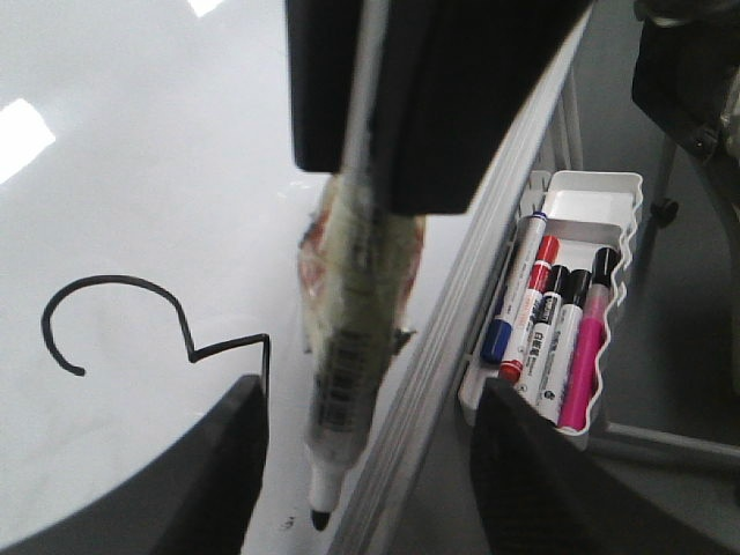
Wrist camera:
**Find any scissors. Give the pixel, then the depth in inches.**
I can't tell, because I don't see any scissors.

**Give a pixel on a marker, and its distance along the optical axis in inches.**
(348, 348), 4.3in

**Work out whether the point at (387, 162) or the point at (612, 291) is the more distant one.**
Looks like the point at (612, 291).

